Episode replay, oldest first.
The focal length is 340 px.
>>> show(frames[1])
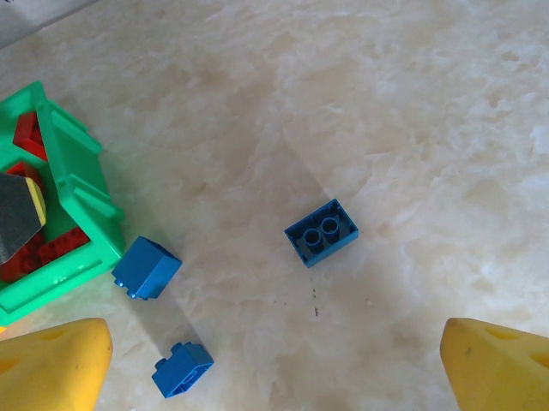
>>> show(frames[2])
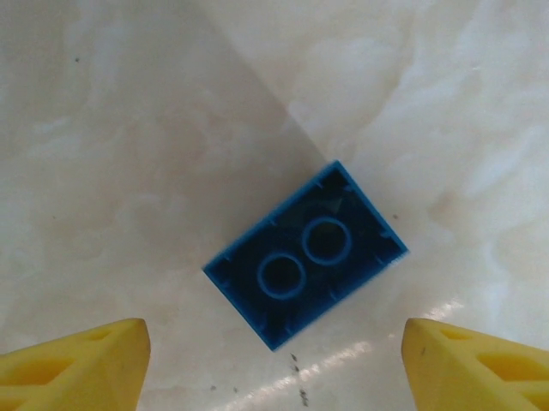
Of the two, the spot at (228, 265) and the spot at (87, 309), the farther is the spot at (87, 309).
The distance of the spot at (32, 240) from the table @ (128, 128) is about 5.5 centimetres.
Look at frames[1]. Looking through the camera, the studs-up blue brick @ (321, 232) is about 26.9 centimetres away.
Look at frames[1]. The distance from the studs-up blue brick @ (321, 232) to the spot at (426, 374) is 12.3 centimetres.
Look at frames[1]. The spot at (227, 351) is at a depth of 26.4 centimetres.
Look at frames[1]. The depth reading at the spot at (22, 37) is 48.0 centimetres.
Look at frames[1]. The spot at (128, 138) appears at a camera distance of 36.3 centimetres.
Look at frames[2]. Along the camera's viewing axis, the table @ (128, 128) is 11.4 centimetres out.
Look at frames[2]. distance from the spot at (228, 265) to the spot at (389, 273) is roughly 5.6 centimetres
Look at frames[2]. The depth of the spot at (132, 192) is 11.6 centimetres.
